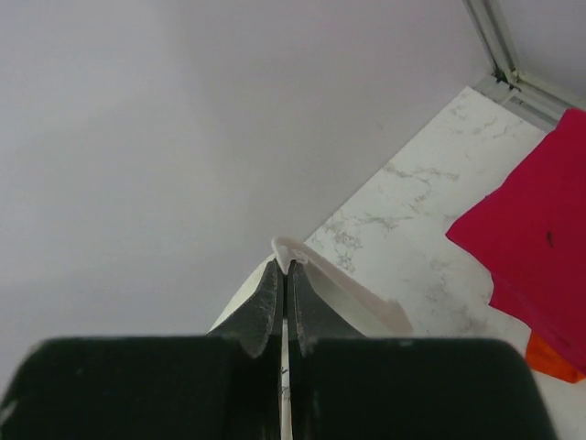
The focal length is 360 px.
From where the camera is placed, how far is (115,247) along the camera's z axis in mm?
607

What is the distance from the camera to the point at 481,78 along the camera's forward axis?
630mm

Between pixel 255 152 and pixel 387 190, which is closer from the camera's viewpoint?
pixel 255 152

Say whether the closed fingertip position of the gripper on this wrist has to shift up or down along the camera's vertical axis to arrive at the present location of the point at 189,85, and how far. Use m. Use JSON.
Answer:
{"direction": "up", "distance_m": 0.200}

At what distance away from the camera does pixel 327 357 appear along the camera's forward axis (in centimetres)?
3.3

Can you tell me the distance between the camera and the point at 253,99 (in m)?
0.517

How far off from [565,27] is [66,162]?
66.6cm

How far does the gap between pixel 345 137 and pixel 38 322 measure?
65.8 centimetres

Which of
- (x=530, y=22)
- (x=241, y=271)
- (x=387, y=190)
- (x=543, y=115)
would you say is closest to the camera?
(x=530, y=22)

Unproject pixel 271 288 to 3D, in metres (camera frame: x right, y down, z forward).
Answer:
(-0.006, 0.021, 0.112)

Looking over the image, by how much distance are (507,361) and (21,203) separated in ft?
2.034

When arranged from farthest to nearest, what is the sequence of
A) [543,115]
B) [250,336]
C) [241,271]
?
[241,271]
[543,115]
[250,336]

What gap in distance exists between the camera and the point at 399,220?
0.628 metres

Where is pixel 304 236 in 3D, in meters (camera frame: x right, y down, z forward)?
(0.028, 0.034, 0.759)

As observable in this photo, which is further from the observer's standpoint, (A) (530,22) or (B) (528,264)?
(A) (530,22)

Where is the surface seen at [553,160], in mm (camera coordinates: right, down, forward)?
(315, -72, 425)

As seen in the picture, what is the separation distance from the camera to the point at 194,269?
0.711 meters

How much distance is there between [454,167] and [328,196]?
231 mm

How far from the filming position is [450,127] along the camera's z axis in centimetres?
62.5

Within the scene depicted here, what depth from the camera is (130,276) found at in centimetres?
66.4

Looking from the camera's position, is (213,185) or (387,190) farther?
(387,190)

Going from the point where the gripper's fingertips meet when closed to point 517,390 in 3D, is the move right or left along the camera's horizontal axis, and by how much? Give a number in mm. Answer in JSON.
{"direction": "right", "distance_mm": 22}

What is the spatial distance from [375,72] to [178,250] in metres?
0.459

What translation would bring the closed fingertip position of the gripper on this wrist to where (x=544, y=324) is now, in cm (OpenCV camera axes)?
(28.5, 9.6, 24.7)

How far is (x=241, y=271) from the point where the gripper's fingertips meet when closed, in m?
0.629

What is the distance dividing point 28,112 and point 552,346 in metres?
0.674

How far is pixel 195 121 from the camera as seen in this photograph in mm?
510
